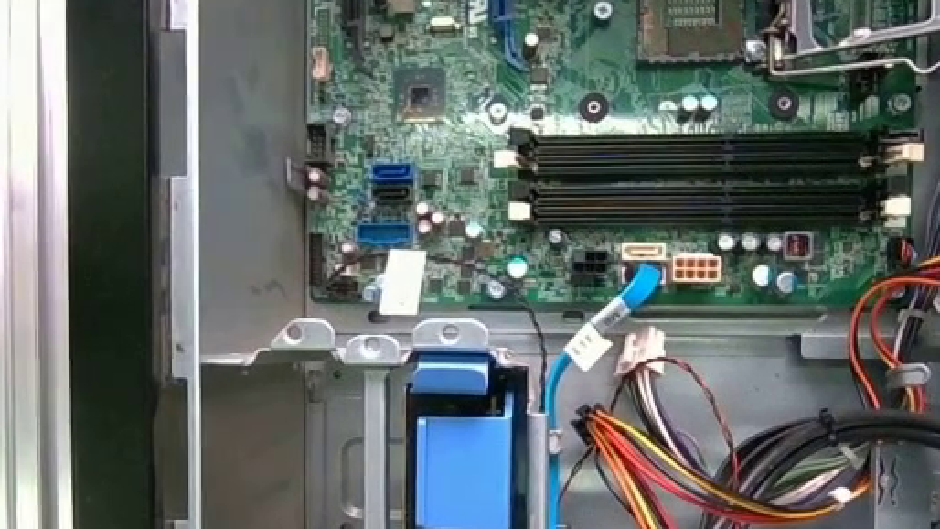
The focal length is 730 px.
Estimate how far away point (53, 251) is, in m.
0.343
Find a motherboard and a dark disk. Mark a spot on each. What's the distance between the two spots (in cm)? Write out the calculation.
Motherboard: pixel (556, 103), depth ~ 29.6 cm
Dark disk: pixel (593, 107), depth ~ 29.4 cm
Difference in the image plane ~ 1.5 cm
Depth difference = 29.6 - 29.4 = 0.2 cm
Straight-line distance = sqrt(difference in the image plane**2 + depth difference**2) = sqrt(1.5**2 + 0.2**2) = 1.5 cm
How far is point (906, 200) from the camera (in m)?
0.264
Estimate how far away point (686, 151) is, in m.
0.286
